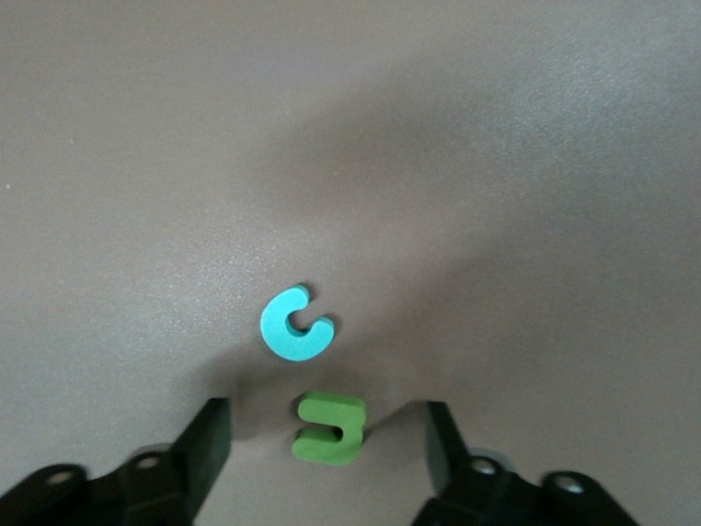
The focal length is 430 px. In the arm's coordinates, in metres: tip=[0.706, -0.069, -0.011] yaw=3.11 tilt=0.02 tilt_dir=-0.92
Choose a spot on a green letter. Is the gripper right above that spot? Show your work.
Green letter: pixel (330, 429)
Where the gripper would land: (327, 428)
Error right in the image ~ 0.001 m
Error up in the image ~ 0.003 m
Image right, in the arm's axes = (cos(yaw), sin(yaw)) = (cos(3.11), sin(3.11)) = (-1.000, 0.032)
Image up, in the arm's axes = (-sin(yaw), cos(yaw)) = (-0.032, -1.000)
Move = error right * image right + error up * image up = 0.001 * (-1.000, 0.032) + 0.003 * (-0.032, -1.000) = (-0.001, -0.003) m
Target = tip + move = (0.706, -0.069) + (-0.001, -0.003) = (0.705, -0.072) m
Length of the move = sqrt((-0.001)**2 + (-0.003)**2) = 0.003 m
Lined up (within 0.02 m)? 0.003 < 0.02, so yes
